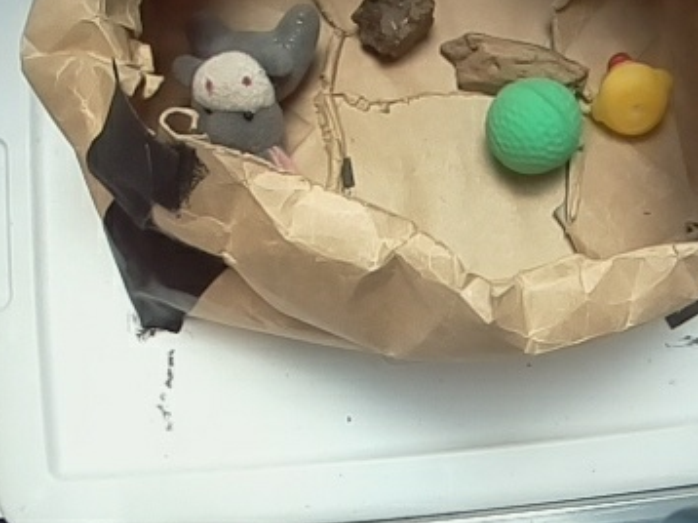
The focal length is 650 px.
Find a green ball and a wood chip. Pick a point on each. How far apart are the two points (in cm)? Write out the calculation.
Green ball: at (537, 127), depth ≈ 26.6 cm
Wood chip: at (511, 61), depth ≈ 28.3 cm
Difference across the image ≈ 3.6 cm
Depth difference = 28.3 - 26.6 = 1.7 cm
Total distance = √(difference across the image² + depth difference²) = √(3.6² + 1.7²) = 4.0 cm
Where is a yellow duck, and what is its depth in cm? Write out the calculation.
Position in the image: (632, 94)
Edges: (620, 135), (643, 62)
Apparent span = √((643 - 620)² + (135 - 62)²) = 77 px
Physical span ≈ 3.1 cm
Distance from the camera = focal length · physical span / apparent span = 650 · 3.1 / 77 = 26.2 cm
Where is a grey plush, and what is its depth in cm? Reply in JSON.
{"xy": [244, 73], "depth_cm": 25.8}
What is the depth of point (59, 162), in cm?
29.7
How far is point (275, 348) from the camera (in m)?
0.288
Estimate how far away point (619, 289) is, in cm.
19.4
